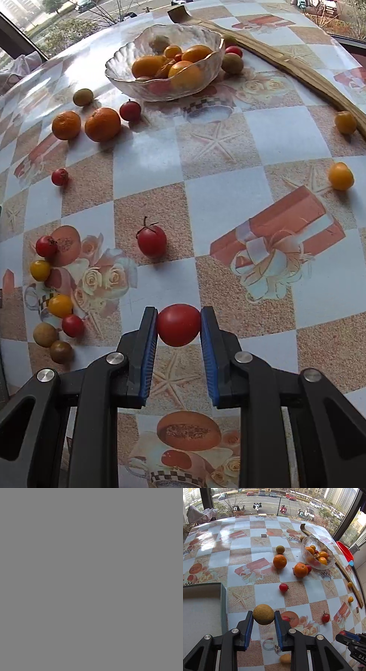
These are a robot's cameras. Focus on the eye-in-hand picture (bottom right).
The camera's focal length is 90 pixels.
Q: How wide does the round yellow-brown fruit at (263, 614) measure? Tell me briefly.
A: Approximately 0.026 m.
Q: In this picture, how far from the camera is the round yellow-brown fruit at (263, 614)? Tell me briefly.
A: The camera is 0.106 m from the round yellow-brown fruit at (263, 614).
